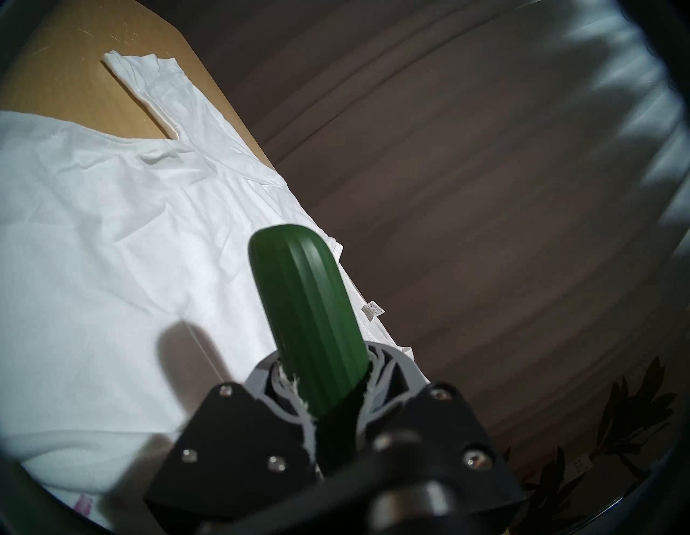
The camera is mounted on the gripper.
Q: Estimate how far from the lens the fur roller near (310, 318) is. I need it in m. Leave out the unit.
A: 0.087
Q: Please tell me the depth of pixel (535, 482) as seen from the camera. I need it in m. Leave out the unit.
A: 0.799
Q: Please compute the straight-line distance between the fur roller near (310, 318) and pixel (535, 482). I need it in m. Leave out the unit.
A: 1.363
